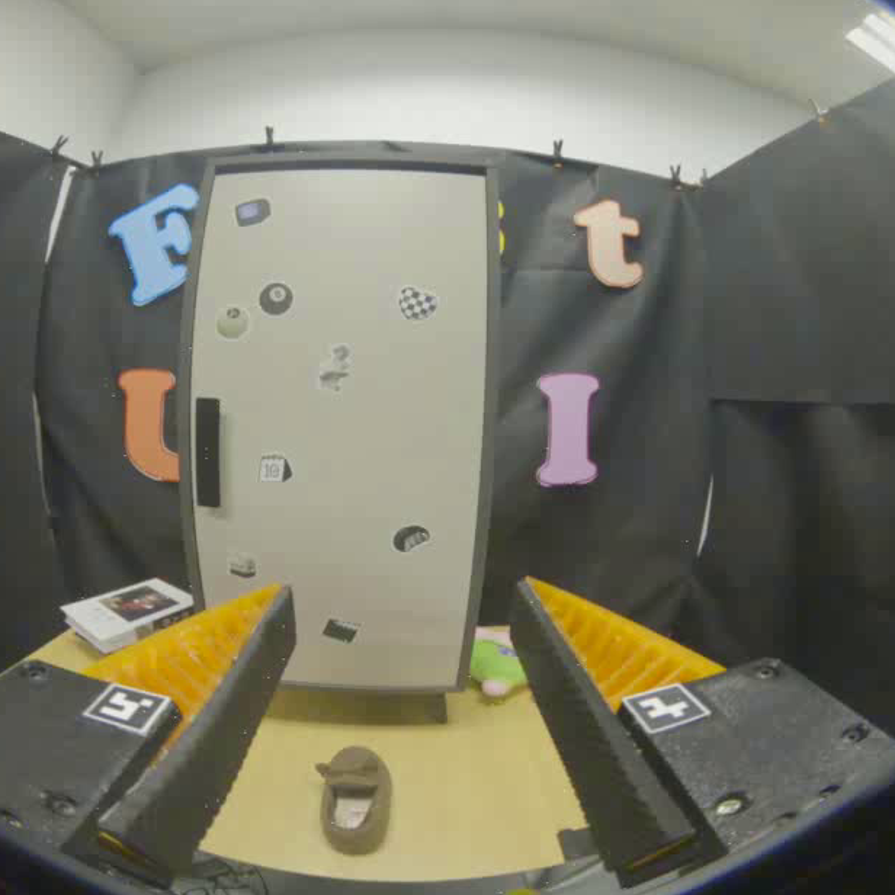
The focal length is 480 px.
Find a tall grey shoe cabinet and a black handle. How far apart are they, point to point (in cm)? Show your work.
Tall grey shoe cabinet: at (342, 414), depth ≈ 58.5 cm
Black handle: at (207, 454), depth ≈ 57.5 cm
Gap across the image ≈ 18.4 cm
Depth gap = 58.5 - 57.5 = 1.0 cm
Distance = √(gap across the image² + depth gap²) = √(18.4² + 1.0²) = 18.4 cm
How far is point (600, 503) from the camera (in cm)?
119.7
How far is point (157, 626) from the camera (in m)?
0.73
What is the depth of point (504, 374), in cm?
119.1
